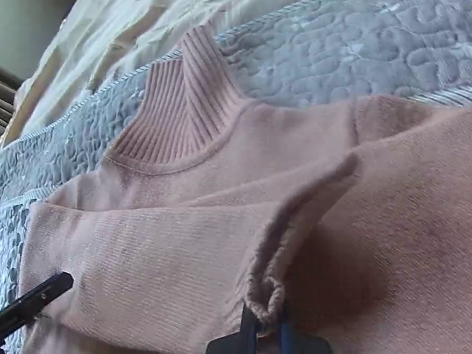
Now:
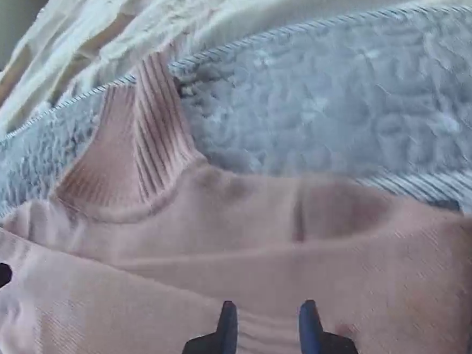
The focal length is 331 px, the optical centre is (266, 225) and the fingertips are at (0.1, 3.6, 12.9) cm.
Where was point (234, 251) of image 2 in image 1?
[294, 167]
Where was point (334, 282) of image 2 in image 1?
[392, 170]
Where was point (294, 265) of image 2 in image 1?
[354, 164]
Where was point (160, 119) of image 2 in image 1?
[210, 78]
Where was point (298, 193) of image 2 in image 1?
[349, 111]
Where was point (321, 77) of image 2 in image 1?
[353, 30]
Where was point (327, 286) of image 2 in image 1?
[387, 175]
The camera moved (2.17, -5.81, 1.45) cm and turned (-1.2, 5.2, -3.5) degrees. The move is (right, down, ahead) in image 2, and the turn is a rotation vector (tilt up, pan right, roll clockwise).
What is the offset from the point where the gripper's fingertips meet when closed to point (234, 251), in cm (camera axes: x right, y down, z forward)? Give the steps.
Match in image 1: (294, 167)
Lens distortion: small
With the camera's turn undone = (294, 167) rotated by (1.2, -5.2, 3.5) degrees = (268, 161)
Parallax in y = 161 - 251 = -90 px
Pixels from centre = 161 - 225 = -64 px
Depth = (focal length * move down - pixels from centre * move ahead) / parallax = (331 * (-5.81) - (-64) * 1.45) / (-90) = (-1923.11 - (-92.8)) / (-90) = -1830.31 / (-90) = 20.3 cm
Right of the camera = (x - centre x) * depth / focal length = (234 - 266) * 20.3 / 331 = -2.0 cm
Down from the camera = (y - centre y) * depth / focal length = (251 - 225) * 20.3 / 331 = 1.6 cm
From the fingertips = (right, down, depth) - fingertips = (-2.0, 1.6, 20.3) - (0.1, 3.6, 12.9) = (-2.1, -2.0, 7.4) cm
Between the fingers? no
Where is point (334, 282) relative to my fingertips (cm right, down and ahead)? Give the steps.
Match in image 1: (392, 170)
Lens distortion: small
With the camera's turn undone = (392, 170) rotated by (1.2, -5.2, 3.5) degrees = (362, 171)
Parallax in y = 171 - 282 = -111 px
Pixels from centre = 171 - 225 = -54 px
Depth = (focal length * move down - pixels from centre * move ahead) / parallax = (331 * (-5.81) - (-54) * 1.45) / (-111) = (-1923.11 - (-78.3)) / (-111) = -1844.81 / (-111) = 16.6 cm
Right of the camera = (x - centre x) * depth / focal length = (334 - 266) * 16.6 / 331 = 3.4 cm
Down from the camera = (y - centre y) * depth / focal length = (282 - 225) * 16.6 / 331 = 2.9 cm
From the fingertips = (right, down, depth) - fingertips = (3.4, 2.9, 16.6) - (0.1, 3.6, 12.9) = (3.3, -0.7, 3.7) cm
Between the fingers? no
